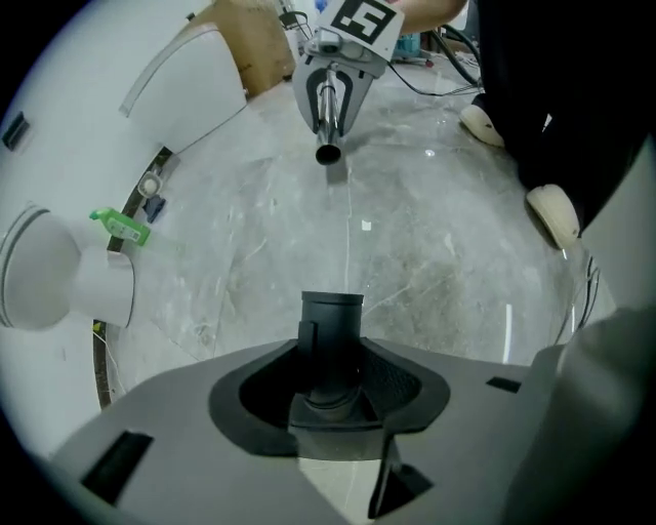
(1) Distance of the point at (331,329) from the lens? Reply in plain English.
Solution: About 9.8 centimeters from the camera.
(2) Give the 3D distance separating the surface at (255,269) and the point at (331,329). Reply in plain English.
Solution: It's about 15.7 centimeters.
(3) How far does the surface at (242,276) lie from the point of view of this shot? Reply in plain English.
Solution: Around 21.1 centimeters.
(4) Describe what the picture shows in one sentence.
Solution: A fisheye view looks down on a glossy grey marble-look floor in a white-walled room, with a grey device holding a black tube in the foreground, another gripper holding a metal tube at the top, a green bottle and white fixtures on the left, and a person's shoes on the right.
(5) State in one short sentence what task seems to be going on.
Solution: Someone seems to be bringing a metal tube held in one gripper towards a black tubular part held by another, perhaps to join them.
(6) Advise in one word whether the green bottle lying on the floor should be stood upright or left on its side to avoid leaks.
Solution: Upright
